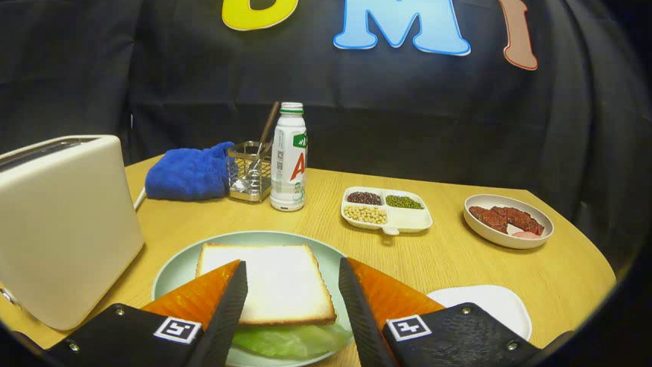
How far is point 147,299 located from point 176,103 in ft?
2.544

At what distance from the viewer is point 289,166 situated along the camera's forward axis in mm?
402

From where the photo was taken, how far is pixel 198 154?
0.462 metres

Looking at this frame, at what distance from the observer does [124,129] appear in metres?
0.768

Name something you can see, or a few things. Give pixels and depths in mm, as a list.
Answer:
- plate [175, 273]: 196 mm

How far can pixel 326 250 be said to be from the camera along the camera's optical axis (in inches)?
10.98

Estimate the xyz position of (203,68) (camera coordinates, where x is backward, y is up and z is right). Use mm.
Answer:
(-648, 419, -386)

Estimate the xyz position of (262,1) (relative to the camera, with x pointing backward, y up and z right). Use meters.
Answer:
(-0.548, 0.635, -0.175)

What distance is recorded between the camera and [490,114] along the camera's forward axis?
0.536m

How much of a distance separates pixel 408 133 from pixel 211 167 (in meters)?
0.473

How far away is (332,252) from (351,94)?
472 millimetres

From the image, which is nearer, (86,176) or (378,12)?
(86,176)

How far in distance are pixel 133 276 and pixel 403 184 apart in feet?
1.926

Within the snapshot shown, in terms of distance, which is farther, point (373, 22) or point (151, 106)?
point (151, 106)

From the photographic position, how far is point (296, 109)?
0.381 metres

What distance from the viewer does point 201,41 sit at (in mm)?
618

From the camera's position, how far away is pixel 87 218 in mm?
137

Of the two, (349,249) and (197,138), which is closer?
(349,249)
